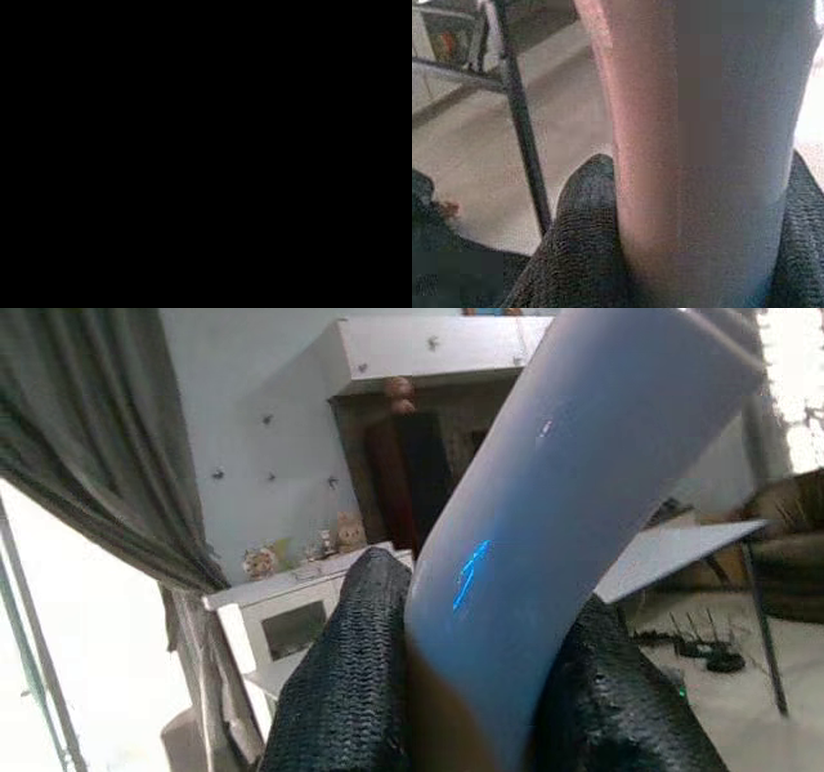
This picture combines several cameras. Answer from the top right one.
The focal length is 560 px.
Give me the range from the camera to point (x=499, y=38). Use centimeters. 84.9 cm
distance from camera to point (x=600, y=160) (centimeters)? 8.3 cm
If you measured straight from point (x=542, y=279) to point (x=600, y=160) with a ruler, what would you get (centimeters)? 2.3 cm
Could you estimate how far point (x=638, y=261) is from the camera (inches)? 2.7 in
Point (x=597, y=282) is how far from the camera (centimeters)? 6.5 cm
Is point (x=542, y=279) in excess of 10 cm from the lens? no
